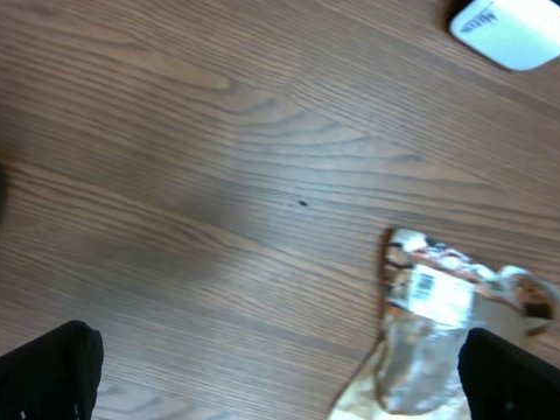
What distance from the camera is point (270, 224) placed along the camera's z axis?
1.111 feet

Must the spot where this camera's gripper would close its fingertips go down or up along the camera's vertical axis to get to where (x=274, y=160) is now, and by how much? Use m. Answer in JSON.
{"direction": "up", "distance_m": 0.078}

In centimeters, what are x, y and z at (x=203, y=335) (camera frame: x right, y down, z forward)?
(-6.9, 11.3, 34.0)

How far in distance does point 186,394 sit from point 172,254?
5.14 inches

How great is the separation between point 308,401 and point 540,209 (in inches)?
11.75

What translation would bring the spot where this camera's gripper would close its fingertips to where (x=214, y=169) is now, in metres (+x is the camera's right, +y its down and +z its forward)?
(-0.056, -0.069, 0.232)

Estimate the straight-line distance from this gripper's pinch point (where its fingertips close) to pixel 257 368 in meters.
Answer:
0.279

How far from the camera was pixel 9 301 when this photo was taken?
1.027ft

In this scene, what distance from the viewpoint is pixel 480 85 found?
1.167ft

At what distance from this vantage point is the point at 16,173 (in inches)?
11.97

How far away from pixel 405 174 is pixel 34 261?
333mm

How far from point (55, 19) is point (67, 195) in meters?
0.140

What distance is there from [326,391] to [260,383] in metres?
0.064

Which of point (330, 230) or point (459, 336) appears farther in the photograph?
point (459, 336)

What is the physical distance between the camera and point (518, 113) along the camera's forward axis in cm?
36.4

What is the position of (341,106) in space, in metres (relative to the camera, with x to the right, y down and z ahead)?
(0.054, -0.092, 0.338)

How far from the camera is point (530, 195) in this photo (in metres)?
0.374

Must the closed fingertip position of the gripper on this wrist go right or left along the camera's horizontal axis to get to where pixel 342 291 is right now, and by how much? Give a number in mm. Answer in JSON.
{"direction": "right", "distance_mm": 60}

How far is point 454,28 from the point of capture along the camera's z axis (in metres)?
0.330

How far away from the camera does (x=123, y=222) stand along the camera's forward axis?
0.320 metres

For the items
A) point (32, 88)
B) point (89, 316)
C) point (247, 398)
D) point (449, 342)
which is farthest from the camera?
point (449, 342)

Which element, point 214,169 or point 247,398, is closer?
point 214,169

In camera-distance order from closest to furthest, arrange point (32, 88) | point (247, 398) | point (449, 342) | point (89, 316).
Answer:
point (32, 88)
point (89, 316)
point (247, 398)
point (449, 342)

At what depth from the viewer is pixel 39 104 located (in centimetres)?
30.2

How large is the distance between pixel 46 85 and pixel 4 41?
0.044 meters

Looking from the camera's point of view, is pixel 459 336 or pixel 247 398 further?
pixel 459 336

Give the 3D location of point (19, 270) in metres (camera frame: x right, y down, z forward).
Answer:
(-0.217, 0.050, 0.312)
